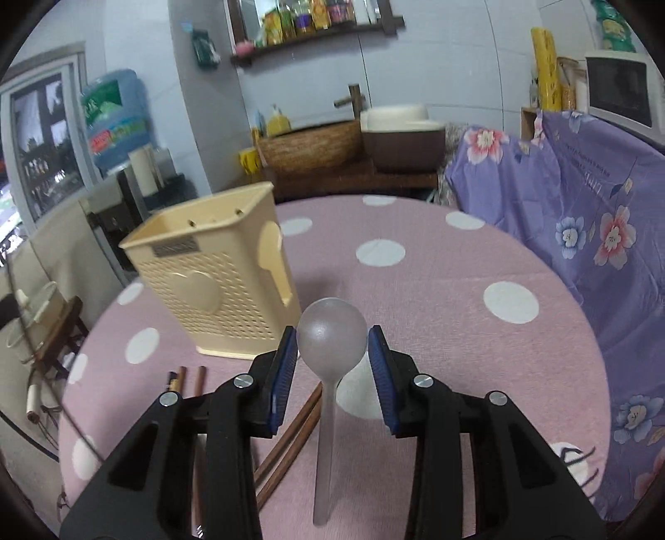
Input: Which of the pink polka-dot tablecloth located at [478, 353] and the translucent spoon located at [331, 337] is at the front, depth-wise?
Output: The translucent spoon.
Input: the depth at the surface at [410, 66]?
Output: Roughly 77.1 centimeters.
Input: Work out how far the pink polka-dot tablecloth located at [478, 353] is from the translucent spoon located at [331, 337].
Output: Roughly 16.4 centimeters.
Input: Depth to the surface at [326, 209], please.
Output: Roughly 52.1 centimeters.
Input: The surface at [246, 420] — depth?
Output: Roughly 6.2 centimeters.
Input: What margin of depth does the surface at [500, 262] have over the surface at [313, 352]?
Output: Roughly 17.2 centimeters.
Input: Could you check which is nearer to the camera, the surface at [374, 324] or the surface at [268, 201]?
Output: The surface at [268, 201].
